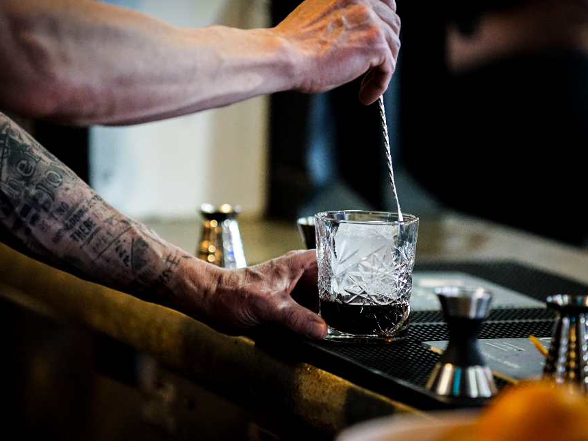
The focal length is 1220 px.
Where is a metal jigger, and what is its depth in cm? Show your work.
Position in the image: (463, 345)
Edge pixels: (463, 397), (464, 287)
Size in the image = √((464 − 463)² + (397 − 287)²) = 110 px
True size ≈ 8.1 cm
Depth = focal length × true size ÷ size in the image = 1220 × 8.1 ÷ 110 = 89.8 cm
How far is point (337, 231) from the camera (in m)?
1.051
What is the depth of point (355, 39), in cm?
105.8
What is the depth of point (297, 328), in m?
1.060
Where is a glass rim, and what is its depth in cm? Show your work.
Position in the image: (367, 222)
Edge pixels: (315, 215), (417, 219)
Size in the image = √((417 − 315)² + (219 − 215)²) = 102 px
True size ≈ 9.1 cm
Depth = focal length × true size ÷ size in the image = 1220 × 9.1 ÷ 102 = 108.8 cm
